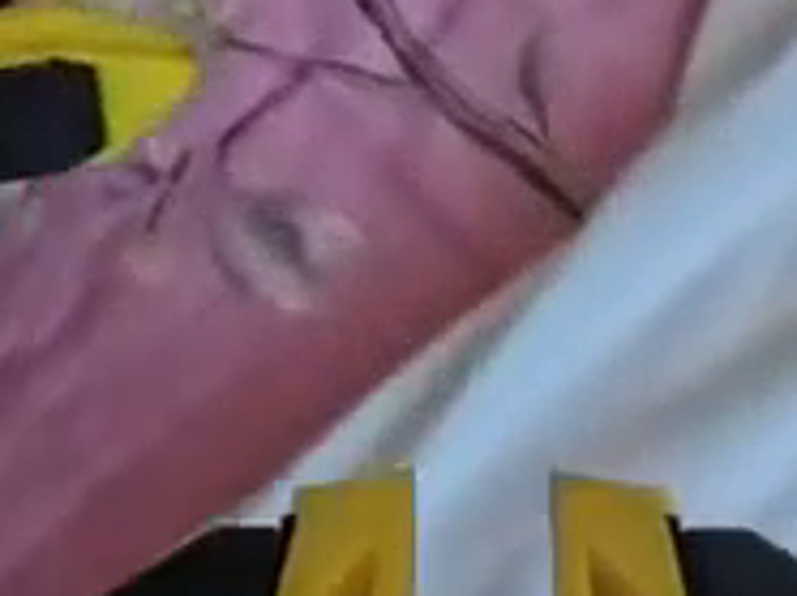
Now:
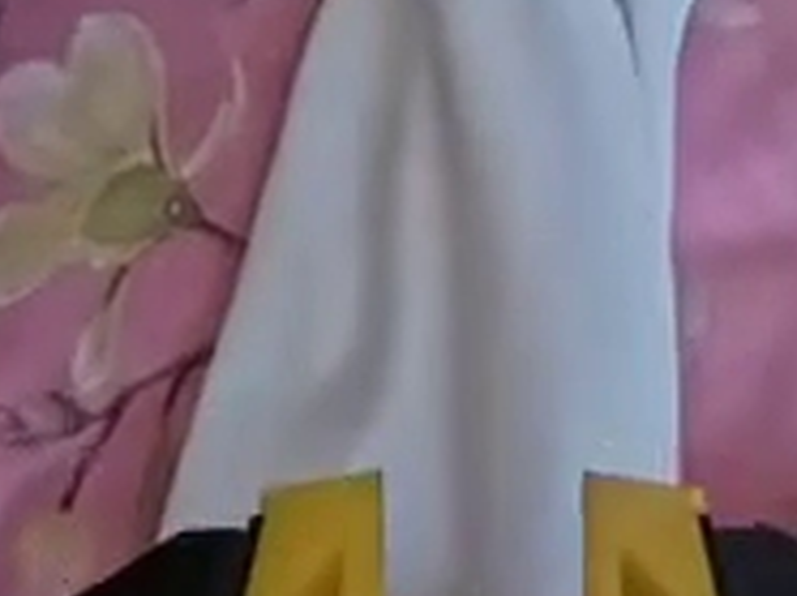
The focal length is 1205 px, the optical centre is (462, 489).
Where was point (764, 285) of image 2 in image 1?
[607, 24]
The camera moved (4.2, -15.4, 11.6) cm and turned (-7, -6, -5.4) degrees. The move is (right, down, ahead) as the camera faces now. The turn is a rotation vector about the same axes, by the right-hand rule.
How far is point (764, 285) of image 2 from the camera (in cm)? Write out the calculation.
Match in image 1: (607, 24)
Lens distortion: too large to triangulate
Estimated depth ≈ 24.6 cm
